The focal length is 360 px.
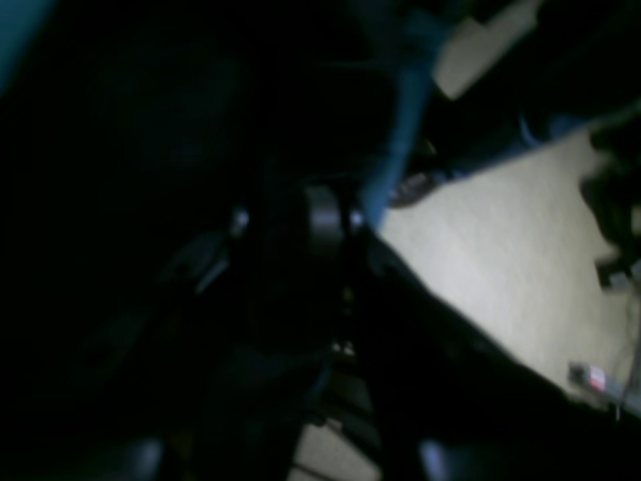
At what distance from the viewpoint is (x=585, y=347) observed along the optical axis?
142.4 centimetres

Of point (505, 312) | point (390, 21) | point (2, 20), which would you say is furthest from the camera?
point (505, 312)

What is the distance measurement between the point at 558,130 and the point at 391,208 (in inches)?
18.53

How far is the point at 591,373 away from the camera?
4.418ft

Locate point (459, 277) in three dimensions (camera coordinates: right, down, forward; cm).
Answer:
(45.4, 12.3, 122.9)

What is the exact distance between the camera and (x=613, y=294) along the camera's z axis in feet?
5.001

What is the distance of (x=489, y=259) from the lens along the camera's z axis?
4.244 ft

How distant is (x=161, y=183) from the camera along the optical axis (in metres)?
0.161

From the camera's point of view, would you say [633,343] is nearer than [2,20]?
No

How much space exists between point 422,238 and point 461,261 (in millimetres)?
167

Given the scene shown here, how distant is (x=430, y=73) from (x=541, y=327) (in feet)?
4.509

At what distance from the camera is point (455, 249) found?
48.73 inches

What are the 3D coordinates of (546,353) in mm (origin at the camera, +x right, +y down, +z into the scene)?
(802, 402, 1341)

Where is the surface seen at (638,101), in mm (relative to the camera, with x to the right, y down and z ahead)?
(569, -248, 684)

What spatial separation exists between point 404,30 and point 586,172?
1.707m

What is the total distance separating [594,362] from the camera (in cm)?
143.2

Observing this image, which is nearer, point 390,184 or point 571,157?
point 390,184

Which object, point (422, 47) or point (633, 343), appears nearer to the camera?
point (422, 47)

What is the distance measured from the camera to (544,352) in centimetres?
133.8

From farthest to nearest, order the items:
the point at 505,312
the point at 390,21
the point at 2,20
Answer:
the point at 505,312
the point at 390,21
the point at 2,20

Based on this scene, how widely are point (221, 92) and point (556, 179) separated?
64.88 inches

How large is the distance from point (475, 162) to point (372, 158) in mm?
932

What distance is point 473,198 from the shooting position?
4.268 feet
